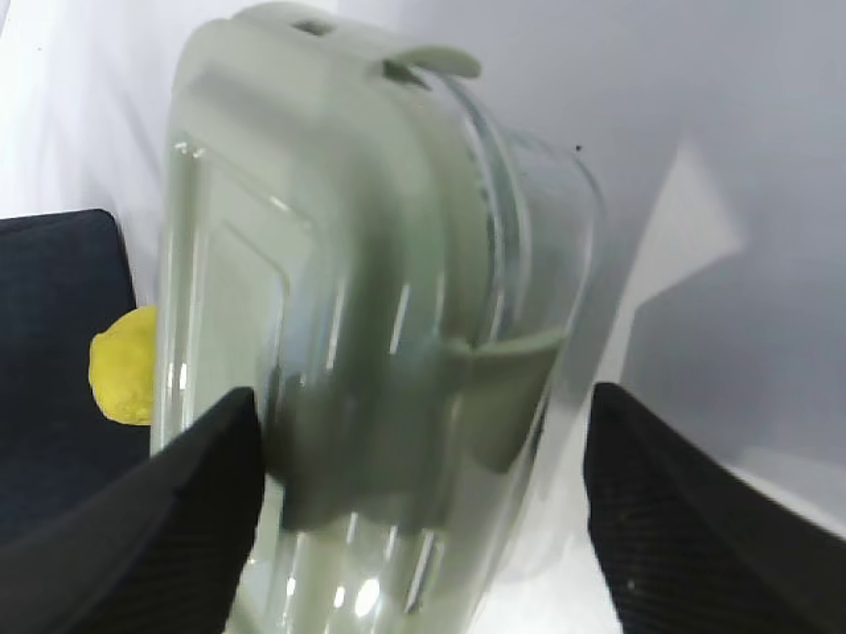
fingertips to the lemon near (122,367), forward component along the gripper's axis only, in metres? 0.133 m ahead.
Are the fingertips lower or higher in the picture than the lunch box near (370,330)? In the picture, the fingertips appear lower than the lunch box near (370,330).
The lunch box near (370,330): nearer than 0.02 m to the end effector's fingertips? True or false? False.
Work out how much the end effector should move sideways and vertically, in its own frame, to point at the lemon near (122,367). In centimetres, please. The gripper should go 11.9 cm to the left and 6.5 cm down.
